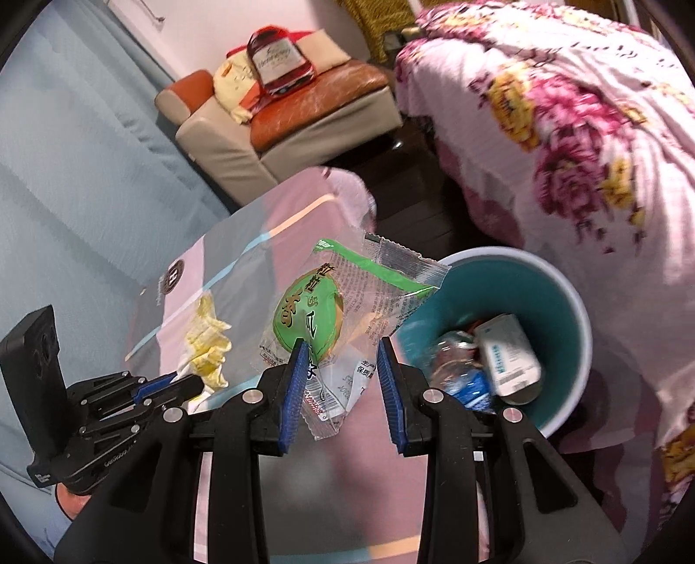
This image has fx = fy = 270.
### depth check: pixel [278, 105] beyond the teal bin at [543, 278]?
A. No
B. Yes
B

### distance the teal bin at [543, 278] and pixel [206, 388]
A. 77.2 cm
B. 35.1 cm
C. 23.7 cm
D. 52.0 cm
B

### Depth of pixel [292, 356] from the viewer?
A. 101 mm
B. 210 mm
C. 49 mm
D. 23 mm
A

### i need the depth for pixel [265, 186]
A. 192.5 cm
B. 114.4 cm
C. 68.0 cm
B

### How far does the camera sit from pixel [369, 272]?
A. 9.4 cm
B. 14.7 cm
B

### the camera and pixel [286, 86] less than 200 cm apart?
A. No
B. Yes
B

